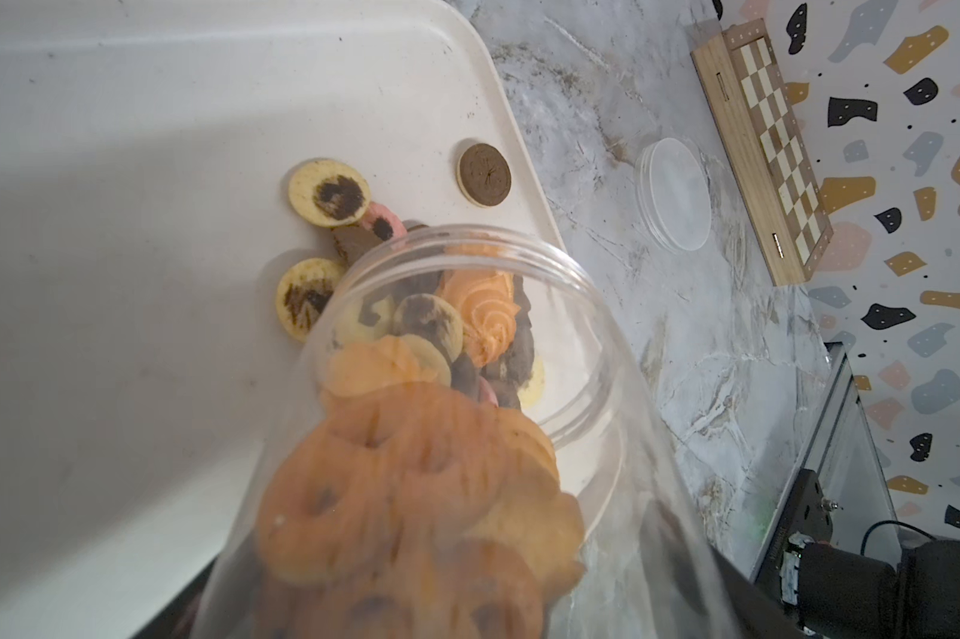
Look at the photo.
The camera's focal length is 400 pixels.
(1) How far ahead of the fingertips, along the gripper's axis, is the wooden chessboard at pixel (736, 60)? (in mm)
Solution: 351 millimetres
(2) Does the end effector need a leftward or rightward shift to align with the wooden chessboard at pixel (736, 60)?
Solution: right
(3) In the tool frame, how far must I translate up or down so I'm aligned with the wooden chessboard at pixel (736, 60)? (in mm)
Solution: 102 millimetres up
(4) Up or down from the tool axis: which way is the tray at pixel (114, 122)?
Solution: up
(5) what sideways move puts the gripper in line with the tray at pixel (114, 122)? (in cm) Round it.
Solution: 11 centimetres to the left
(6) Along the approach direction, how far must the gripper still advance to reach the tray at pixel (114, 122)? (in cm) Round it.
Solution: 8 centimetres
